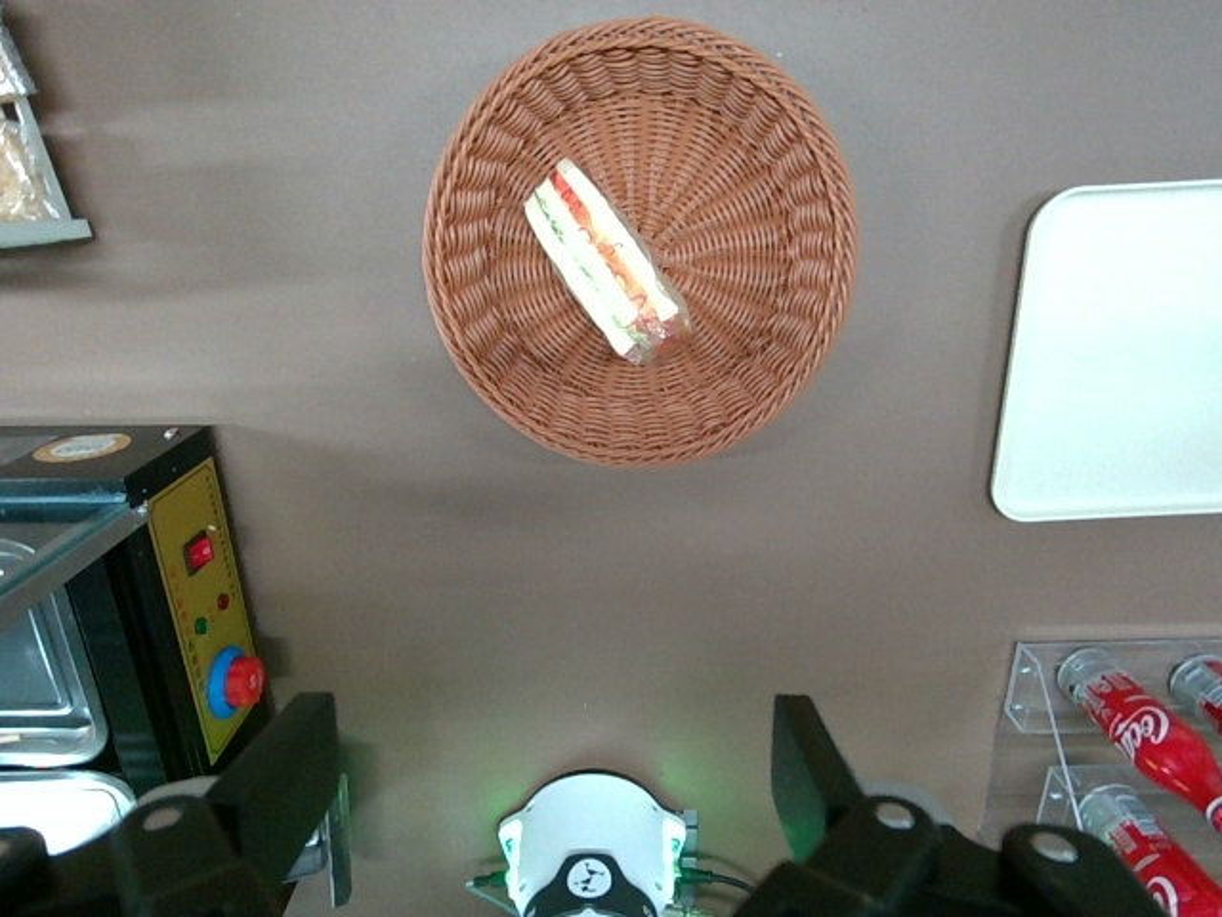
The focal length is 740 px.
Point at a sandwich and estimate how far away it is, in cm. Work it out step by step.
Location: (606, 262)
Opposite edges: (567, 288), (636, 237)
Span in the image = √((636 - 567)² + (288 - 237)²) = 86 px
True span ≈ 5.9 cm
Depth = focal length · true span / span in the image = 740 · 5.9 / 86 = 50.8 cm
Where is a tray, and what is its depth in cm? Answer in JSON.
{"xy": [1117, 354], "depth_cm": 57.9}
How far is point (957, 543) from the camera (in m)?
0.643
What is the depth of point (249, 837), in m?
0.114
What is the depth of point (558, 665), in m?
0.689
